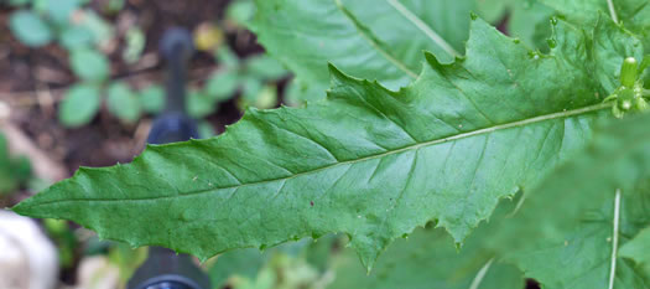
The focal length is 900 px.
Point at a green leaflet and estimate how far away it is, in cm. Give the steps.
Pixel: (355, 159)
Opposite edges: (14, 208), (603, 94)
Size in pixels = sqrt((603 - 14)^2 + (208 - 94)^2) = 600 px
Actual size: about 14.5 cm
Depth = focal length * actual size / size in pixels = 900 * 14.5 / 600 = 21.8 cm
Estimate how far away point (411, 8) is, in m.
0.273
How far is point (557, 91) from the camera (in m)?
0.221
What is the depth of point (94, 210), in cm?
20.9
